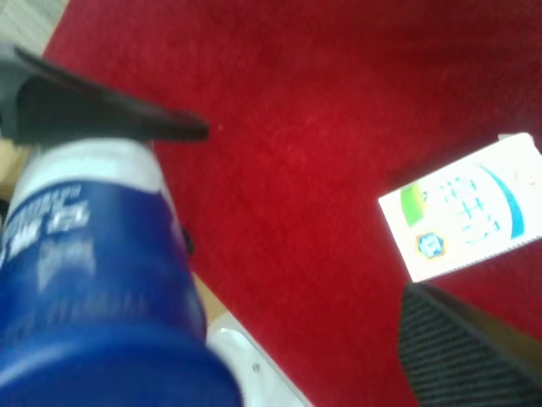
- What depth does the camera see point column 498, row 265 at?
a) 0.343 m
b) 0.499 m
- a
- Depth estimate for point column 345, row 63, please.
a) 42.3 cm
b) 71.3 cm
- a
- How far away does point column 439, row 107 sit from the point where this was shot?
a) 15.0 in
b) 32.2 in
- a
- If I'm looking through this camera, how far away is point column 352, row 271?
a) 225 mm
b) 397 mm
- b
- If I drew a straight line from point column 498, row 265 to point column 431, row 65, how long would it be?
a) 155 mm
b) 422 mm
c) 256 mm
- a
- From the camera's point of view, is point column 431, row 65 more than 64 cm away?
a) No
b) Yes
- a
